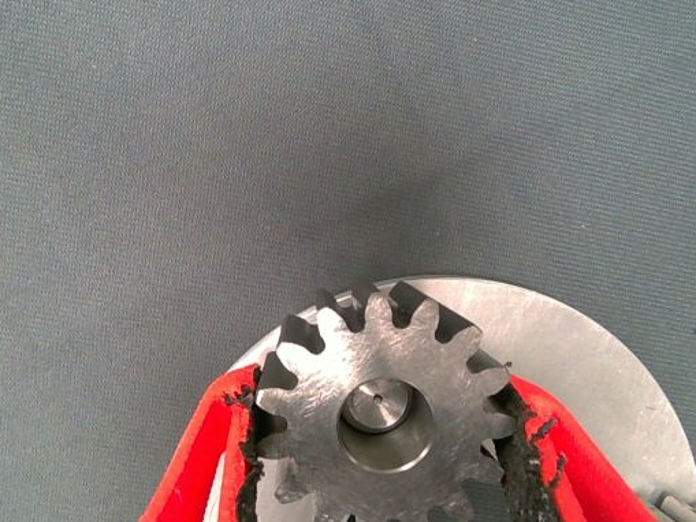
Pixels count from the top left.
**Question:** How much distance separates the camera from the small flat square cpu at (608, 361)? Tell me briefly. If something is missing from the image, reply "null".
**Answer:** null

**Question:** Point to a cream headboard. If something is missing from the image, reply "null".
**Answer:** null

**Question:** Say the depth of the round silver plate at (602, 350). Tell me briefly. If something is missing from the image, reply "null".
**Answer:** Looking through the camera, the round silver plate at (602, 350) is about 14.2 cm away.

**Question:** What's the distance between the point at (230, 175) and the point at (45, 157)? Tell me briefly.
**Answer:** The real-world distance between the point at (230, 175) and the point at (45, 157) is approximately 4.3 cm.

